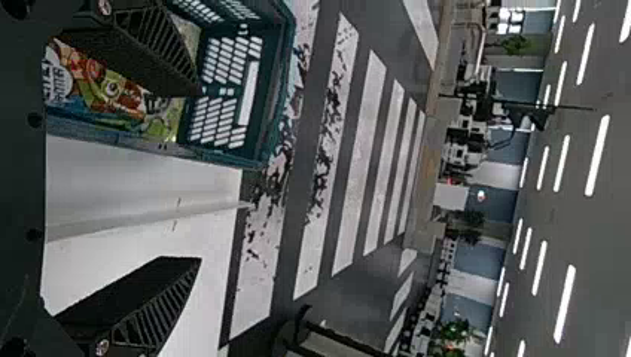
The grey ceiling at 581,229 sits 507 cm from the camera.
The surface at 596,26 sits 648 cm from the camera.
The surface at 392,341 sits 731 cm from the camera.
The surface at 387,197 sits 461 cm from the camera.
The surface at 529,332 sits 686 cm from the camera.
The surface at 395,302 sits 678 cm from the camera.
